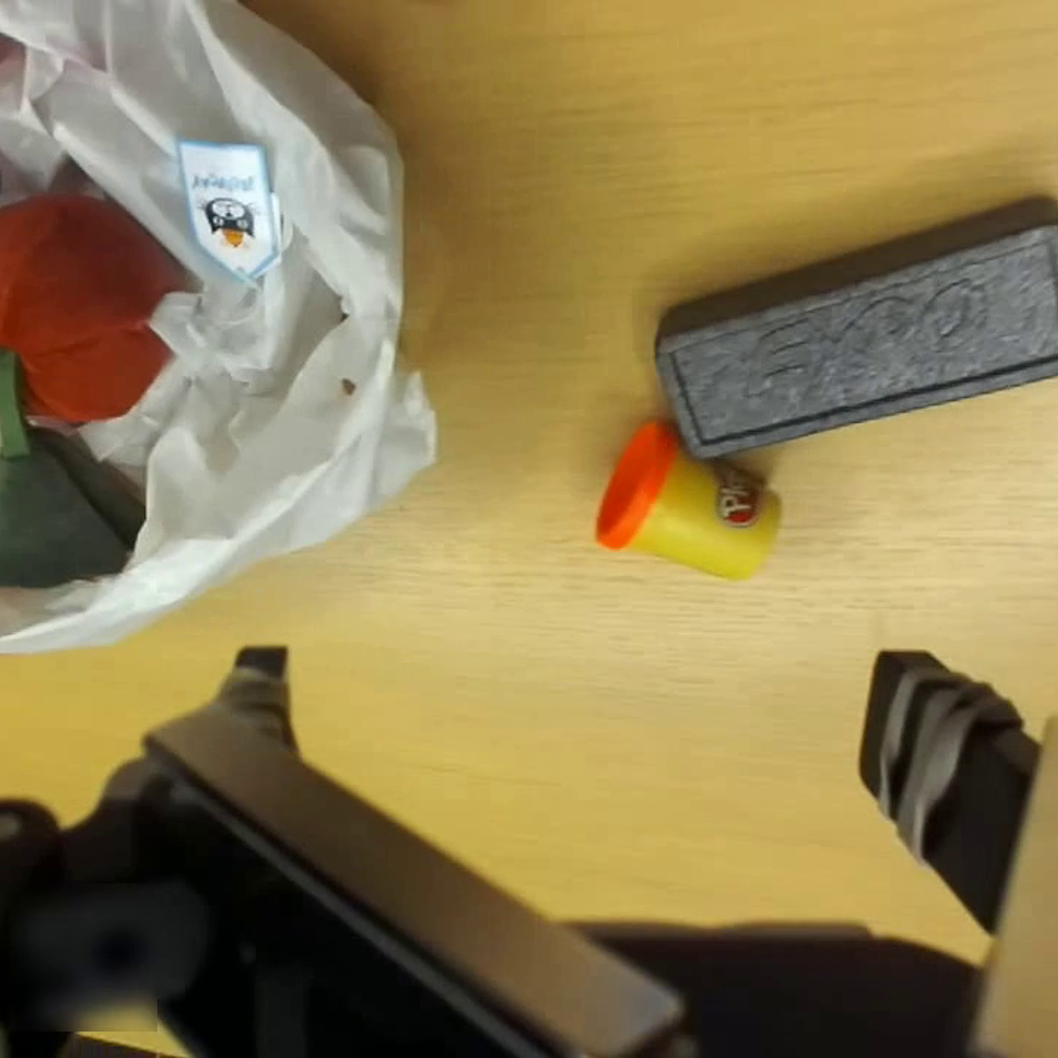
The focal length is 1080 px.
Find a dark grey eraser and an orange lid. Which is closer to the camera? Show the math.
Dark grey eraser: pixel (880, 338), depth ≈ 34.9 cm
Orange lid: pixel (637, 487), depth ≈ 39.2 cm
Compare the depths: 34.9 < 39.2
Closer to the camera: dark grey eraser
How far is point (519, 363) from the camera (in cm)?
43.4
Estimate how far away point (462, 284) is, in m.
0.423
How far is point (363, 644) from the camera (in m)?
0.551
